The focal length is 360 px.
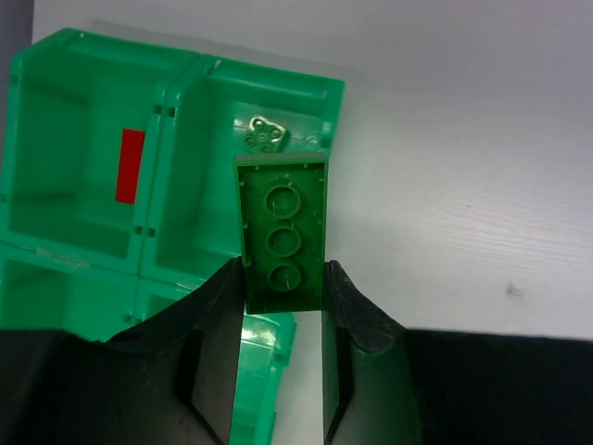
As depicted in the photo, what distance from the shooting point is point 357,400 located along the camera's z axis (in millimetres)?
61

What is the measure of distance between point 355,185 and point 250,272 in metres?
0.208

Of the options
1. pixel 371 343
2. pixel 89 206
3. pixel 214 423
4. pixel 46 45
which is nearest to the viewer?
pixel 371 343

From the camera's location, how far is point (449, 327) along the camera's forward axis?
0.334 meters

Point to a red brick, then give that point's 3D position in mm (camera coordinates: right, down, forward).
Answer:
(130,165), at (-140, -54, 310)

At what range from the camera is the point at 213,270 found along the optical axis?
0.980 feet

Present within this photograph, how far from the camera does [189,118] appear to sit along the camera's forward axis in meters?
0.280

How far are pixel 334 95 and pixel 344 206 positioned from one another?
101 mm

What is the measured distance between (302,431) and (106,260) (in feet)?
0.821

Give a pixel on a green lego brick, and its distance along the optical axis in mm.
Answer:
[283, 231], 134 mm

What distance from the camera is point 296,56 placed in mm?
322

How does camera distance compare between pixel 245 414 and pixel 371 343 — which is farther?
pixel 245 414

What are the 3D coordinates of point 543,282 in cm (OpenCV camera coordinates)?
(22.5, 4.8, 32.2)

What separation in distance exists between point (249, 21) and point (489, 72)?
215 millimetres

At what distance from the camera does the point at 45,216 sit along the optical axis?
0.312m

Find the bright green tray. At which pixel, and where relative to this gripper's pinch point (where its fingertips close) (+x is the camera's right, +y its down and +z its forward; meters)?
(326, 104), offset (0.030, -0.108, 0.115)

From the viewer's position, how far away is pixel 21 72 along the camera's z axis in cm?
26.3

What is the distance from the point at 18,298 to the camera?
0.300 metres

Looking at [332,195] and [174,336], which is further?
[332,195]

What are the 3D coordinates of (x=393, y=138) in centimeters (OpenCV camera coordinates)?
(8.9, -8.0, 32.1)
